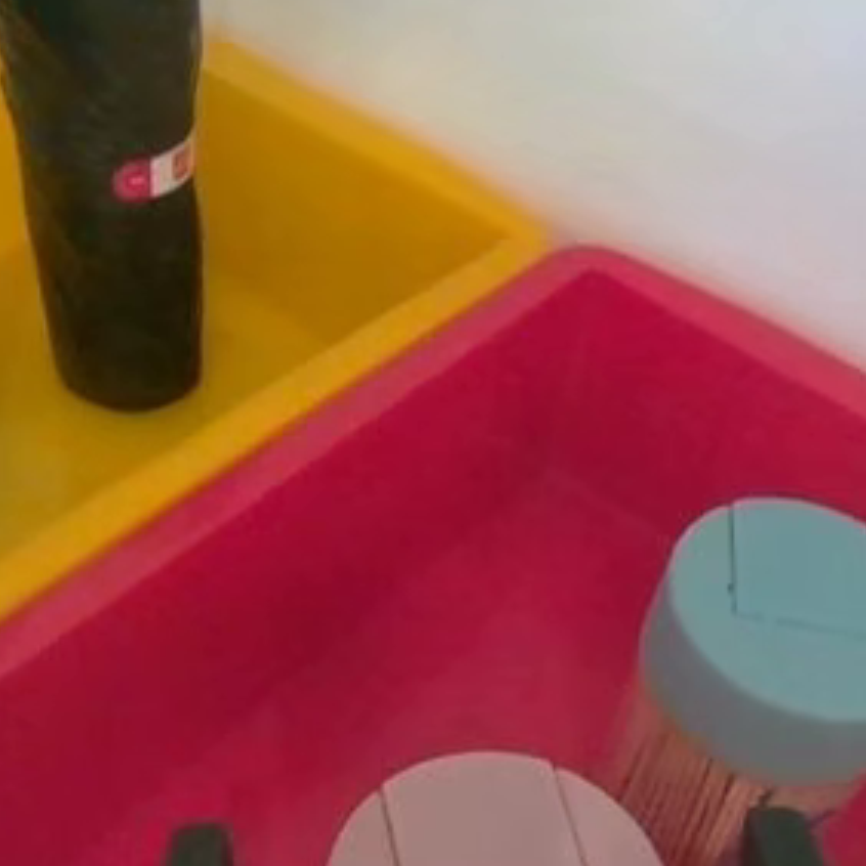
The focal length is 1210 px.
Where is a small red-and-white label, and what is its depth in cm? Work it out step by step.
Position in the image: (167, 173)
Edge pixels: (114, 193), (193, 160)
Span in the image = √((193 − 114)² + (193 − 160)²) = 86 px
Real span ≈ 2.1 cm
Distance from the camera = focal length × real span / span in the image = 1210 × 2.1 / 86 = 29.5 cm
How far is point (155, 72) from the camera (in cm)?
26.1
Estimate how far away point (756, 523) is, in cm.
21.3
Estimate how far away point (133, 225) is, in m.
0.287
